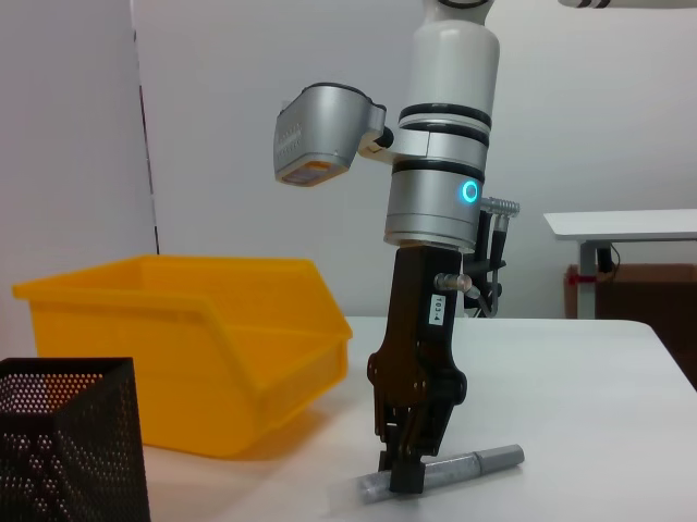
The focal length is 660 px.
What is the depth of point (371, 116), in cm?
36.3
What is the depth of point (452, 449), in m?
0.46
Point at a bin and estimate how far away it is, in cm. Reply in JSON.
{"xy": [245, 325], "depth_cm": 57.2}
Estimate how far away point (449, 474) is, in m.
0.41
